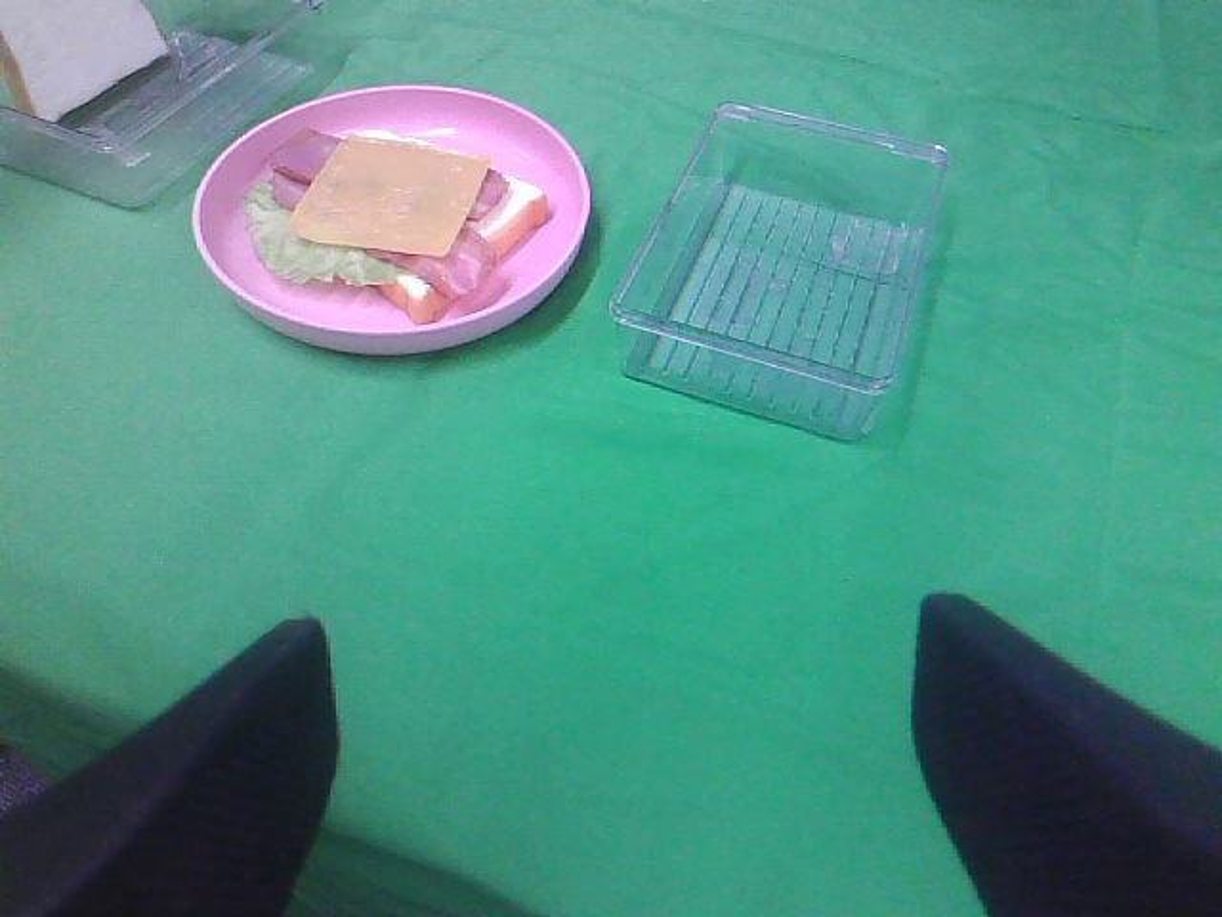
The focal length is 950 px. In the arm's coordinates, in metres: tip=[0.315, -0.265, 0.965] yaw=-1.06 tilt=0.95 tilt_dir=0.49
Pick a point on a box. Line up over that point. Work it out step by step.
Box: pixel (766, 300)
Spot straight below the gripper: (573, 913)
Gap right in the picture: about 0.101 m
Gap up in the picture: about 0.294 m
Picture right, in the arm's axes = (cos(yaw), sin(yaw)) = (cos(-1.06), sin(-1.06)) = (0.489, -0.872)
Picture up, in the arm's axes = (-sin(yaw), cos(yaw)) = (0.872, 0.489)
Move = gap right * picture right + gap up * picture up = 0.101 * (0.489, -0.872) + 0.294 * (0.872, 0.489) = (0.306, 0.056) m
Goal = tip + move = (0.315, -0.265) + (0.306, 0.056) = (0.621, -0.209) m
Distance to move = sqrt(0.306^2 + 0.056^2) = 0.311 m
Already lined up (within 0.02 m)? 0.311 >= 0.02, so no
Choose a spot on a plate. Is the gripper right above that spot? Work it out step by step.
Plate: pixel (337, 316)
Spot straight below the gripper: (573, 913)
Gap right in the picture: about -0.121 m
Gap up in the picture: about 0.271 m
Picture right, in the arm's axes = (cos(yaw), sin(yaw)) = (cos(-1.06), sin(-1.06)) = (0.489, -0.872)
Picture up, in the arm's axes = (-sin(yaw), cos(yaw)) = (0.872, 0.489)
Move = gap right * picture right + gap up * picture up = -0.121 * (0.489, -0.872) + 0.271 * (0.872, 0.489) = (0.177, 0.238) m
Goal = tip + move = (0.315, -0.265) + (0.177, 0.238) = (0.492, -0.027) m
Distance to move = sqrt(0.177^2 + 0.238^2) = 0.297 m
Lined up (within 0.02 m)? 0.297 >= 0.02, so no
